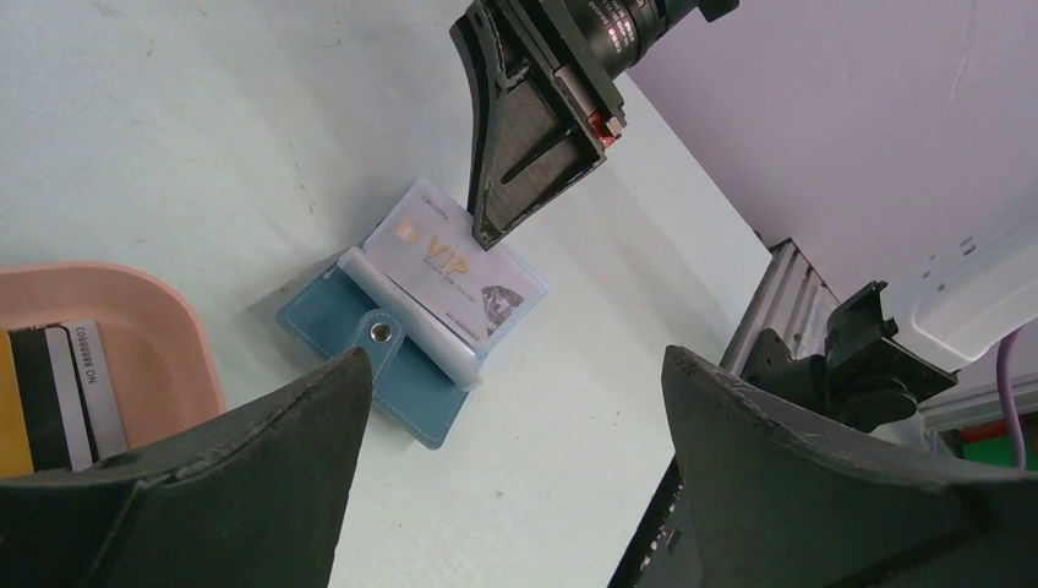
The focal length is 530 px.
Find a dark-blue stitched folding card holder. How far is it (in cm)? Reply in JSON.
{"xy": [405, 381], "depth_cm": 26.6}
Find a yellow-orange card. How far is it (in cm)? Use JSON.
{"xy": [9, 410], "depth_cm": 18.8}
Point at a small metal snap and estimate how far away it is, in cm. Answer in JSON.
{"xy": [382, 328], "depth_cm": 24.9}
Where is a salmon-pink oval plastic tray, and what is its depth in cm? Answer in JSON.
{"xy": [135, 319], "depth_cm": 22.1}
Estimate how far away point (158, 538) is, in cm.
6.2
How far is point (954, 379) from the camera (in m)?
0.354
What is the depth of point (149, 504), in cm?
6.0
